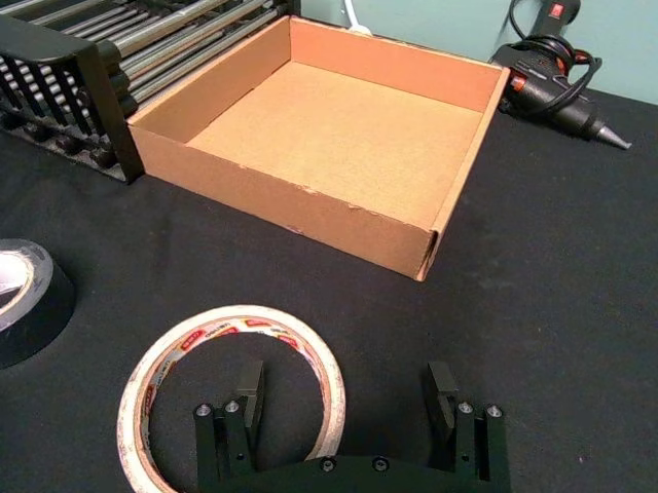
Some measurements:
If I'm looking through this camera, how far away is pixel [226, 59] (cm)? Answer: Close to 30.6 centimetres.
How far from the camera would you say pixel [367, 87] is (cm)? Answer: Somewhere near 35.9 centimetres.
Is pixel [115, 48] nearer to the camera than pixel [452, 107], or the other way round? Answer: Pixel [115, 48] is closest.
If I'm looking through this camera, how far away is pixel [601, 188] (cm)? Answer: About 27.9 centimetres.
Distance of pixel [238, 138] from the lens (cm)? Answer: Its depth is about 30.2 centimetres.
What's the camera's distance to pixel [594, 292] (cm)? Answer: Roughly 22.0 centimetres.
